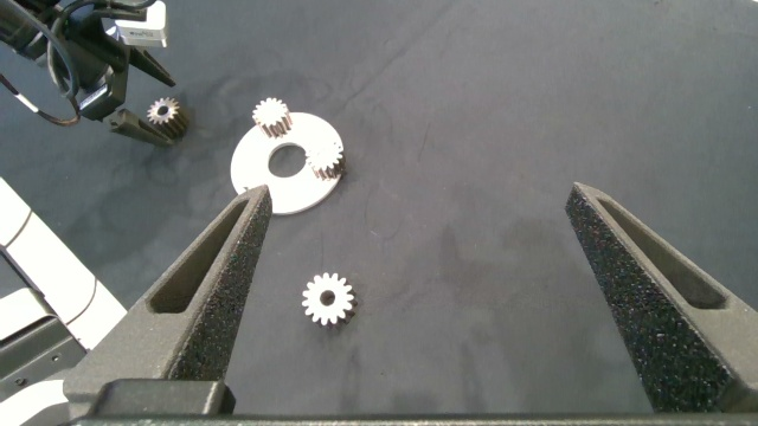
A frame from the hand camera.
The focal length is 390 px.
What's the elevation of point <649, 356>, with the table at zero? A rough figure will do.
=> around 31 centimetres
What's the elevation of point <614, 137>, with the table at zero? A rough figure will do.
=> around 0 centimetres
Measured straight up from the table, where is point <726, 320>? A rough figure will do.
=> around 32 centimetres
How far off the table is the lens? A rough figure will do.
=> around 40 centimetres
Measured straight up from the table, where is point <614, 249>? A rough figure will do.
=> around 31 centimetres
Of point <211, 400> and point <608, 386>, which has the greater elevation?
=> point <211, 400>
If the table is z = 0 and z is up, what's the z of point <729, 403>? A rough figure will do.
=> around 33 centimetres
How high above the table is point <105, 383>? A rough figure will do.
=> around 34 centimetres
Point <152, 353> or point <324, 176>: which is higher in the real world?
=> point <152, 353>
